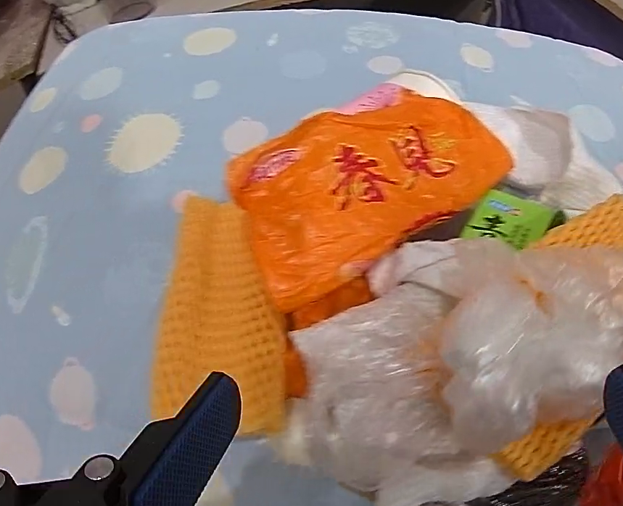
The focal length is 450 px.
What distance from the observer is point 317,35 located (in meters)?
0.387

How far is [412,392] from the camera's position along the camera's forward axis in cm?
15.7

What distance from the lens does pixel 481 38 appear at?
38.0cm

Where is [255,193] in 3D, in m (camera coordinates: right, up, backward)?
(-0.026, 0.027, -0.203)

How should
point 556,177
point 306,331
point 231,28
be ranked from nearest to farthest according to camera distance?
point 306,331
point 556,177
point 231,28

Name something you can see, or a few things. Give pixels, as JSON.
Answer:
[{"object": "crumpled clear plastic bag", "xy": [532, 341]}]

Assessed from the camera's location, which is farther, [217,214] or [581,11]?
[581,11]

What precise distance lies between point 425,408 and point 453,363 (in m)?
0.039

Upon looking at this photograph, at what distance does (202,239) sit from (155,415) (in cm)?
9.8

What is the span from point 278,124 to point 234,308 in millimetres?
159

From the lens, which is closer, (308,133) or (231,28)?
(308,133)

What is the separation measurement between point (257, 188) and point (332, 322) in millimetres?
70

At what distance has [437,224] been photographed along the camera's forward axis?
20.6cm

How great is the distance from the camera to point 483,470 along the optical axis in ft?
0.457

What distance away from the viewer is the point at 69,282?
0.261 m

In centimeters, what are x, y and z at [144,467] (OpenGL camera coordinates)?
(-3.6, -4.2, -7.8)

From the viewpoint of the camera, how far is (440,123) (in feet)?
0.737

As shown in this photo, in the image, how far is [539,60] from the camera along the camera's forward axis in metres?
0.365
